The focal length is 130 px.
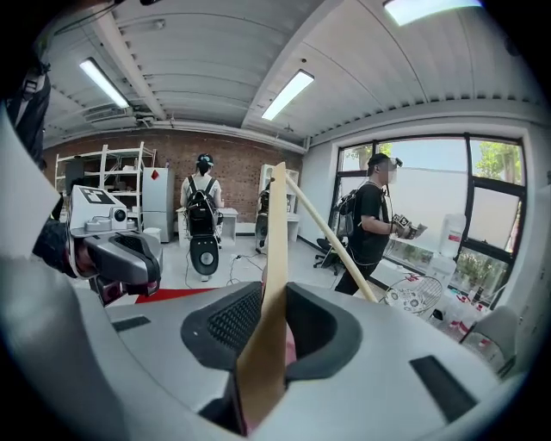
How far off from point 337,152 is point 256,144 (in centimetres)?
214.2

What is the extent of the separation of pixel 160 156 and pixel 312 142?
4013mm

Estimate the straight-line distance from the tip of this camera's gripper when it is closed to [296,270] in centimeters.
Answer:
242.4

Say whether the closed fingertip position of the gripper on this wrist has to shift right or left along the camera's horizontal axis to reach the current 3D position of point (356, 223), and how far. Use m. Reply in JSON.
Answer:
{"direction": "right", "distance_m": 0.688}

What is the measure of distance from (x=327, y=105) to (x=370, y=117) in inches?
33.98

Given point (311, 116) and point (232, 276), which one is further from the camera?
point (311, 116)

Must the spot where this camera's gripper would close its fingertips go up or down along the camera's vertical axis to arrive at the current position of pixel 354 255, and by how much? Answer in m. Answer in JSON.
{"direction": "down", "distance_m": 0.256}

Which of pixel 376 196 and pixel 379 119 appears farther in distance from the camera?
pixel 379 119

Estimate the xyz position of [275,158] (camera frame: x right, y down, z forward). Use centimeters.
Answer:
(4.2, -177.8, 362.1)

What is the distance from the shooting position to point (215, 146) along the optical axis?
2917mm

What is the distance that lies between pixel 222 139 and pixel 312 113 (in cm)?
222.9

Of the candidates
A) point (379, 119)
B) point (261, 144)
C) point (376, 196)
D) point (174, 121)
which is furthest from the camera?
point (261, 144)

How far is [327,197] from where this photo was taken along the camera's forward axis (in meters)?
3.090

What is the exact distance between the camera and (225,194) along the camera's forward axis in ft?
10.866

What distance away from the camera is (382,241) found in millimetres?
854

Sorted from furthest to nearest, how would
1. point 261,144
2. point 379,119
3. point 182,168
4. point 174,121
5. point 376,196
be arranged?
point 261,144 → point 182,168 → point 174,121 → point 379,119 → point 376,196

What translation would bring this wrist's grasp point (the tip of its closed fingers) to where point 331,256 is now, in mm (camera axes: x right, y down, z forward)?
(608, 333, 1153)

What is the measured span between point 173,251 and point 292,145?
3816 millimetres

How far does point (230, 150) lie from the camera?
10.142 ft

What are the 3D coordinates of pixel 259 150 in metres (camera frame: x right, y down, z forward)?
(-0.391, -1.909, 3.391)

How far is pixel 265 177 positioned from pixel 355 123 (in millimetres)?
2453

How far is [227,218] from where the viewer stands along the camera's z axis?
2.864m

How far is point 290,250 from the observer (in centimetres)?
315.9

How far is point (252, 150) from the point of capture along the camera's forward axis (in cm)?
332.2

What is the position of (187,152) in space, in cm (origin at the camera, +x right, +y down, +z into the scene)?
(-211.4, -161.8, 266.9)

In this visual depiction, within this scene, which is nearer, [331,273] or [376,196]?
[376,196]

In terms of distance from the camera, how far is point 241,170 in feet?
10.951
